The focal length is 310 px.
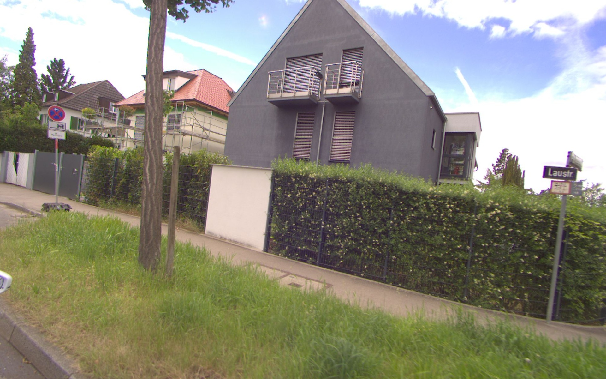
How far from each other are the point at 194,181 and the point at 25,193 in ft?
29.0

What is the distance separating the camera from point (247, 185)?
7.20 meters

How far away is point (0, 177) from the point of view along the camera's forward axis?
15.7 m

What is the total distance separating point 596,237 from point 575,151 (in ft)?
5.36

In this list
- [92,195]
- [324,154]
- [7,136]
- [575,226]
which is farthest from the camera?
[7,136]

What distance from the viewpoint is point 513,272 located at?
17.3ft

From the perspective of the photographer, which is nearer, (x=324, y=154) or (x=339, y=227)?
(x=339, y=227)

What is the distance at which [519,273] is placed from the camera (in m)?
5.41

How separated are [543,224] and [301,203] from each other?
13.8 ft

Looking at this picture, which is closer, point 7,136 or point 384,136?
point 384,136

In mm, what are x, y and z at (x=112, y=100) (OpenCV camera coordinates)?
(-21625, -10585, 35109)

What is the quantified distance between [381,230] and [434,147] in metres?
10.3

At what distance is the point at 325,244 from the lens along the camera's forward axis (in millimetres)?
6253

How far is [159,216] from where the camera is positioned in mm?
3680

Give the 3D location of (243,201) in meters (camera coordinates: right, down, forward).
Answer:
(-1.40, 0.07, 7.23)

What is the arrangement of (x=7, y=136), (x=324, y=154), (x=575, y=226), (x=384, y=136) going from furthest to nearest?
(x=7, y=136), (x=324, y=154), (x=384, y=136), (x=575, y=226)

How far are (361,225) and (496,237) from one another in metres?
2.31

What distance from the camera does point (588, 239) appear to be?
16.5 feet

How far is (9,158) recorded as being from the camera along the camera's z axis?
50.7 ft

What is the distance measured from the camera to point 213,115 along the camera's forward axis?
997 inches

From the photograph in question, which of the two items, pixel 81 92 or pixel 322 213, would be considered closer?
pixel 322 213

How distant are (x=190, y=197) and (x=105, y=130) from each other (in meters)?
26.0

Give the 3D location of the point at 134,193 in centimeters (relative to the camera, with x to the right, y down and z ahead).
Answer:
(-526, -13, 968)
